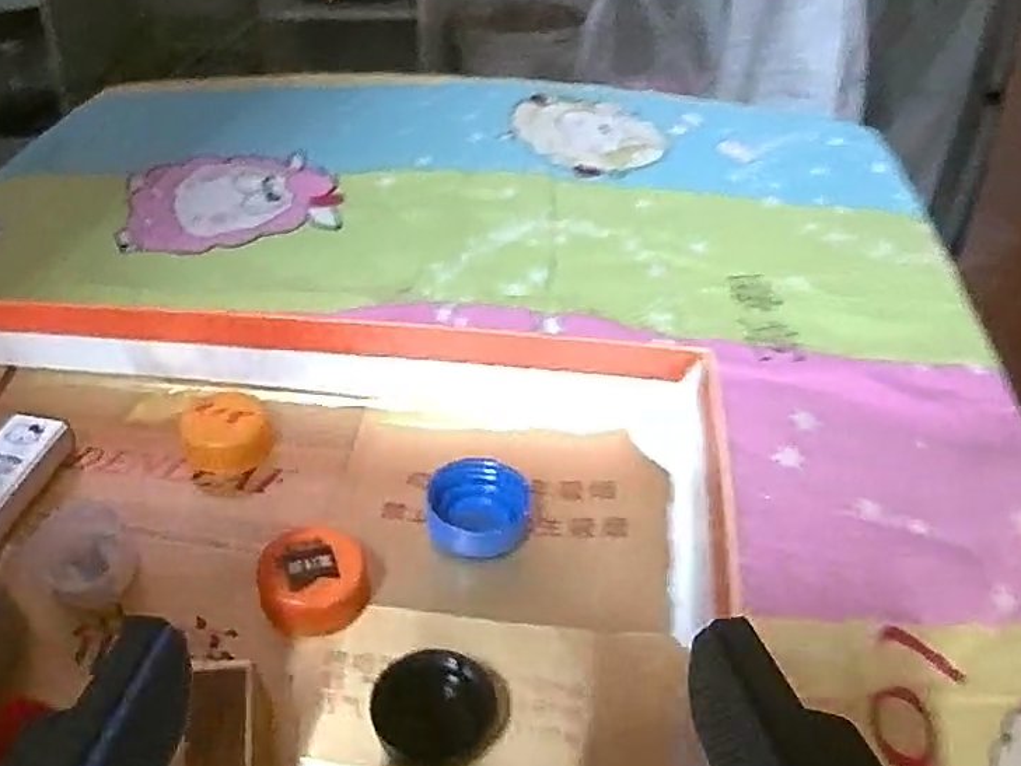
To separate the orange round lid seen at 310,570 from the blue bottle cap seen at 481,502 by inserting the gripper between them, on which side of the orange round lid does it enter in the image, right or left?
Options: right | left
right
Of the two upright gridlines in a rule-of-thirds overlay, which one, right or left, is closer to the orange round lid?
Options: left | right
left
